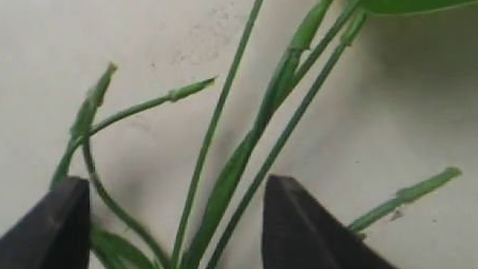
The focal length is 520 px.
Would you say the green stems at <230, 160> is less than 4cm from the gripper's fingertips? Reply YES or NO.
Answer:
NO
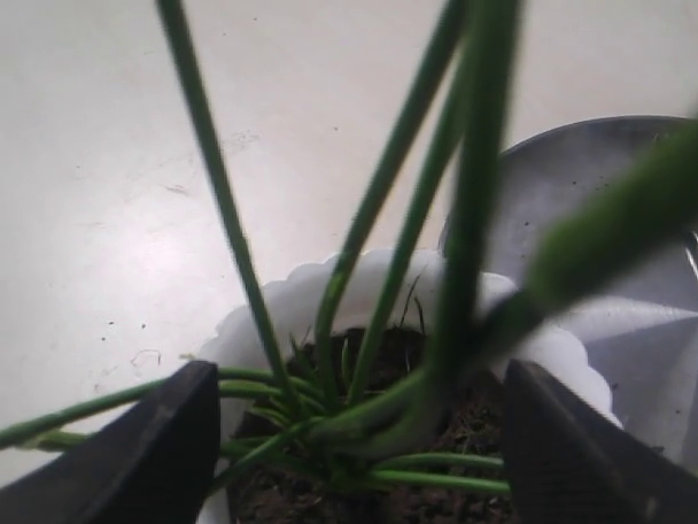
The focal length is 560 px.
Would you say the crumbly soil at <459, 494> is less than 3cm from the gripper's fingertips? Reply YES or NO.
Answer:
NO
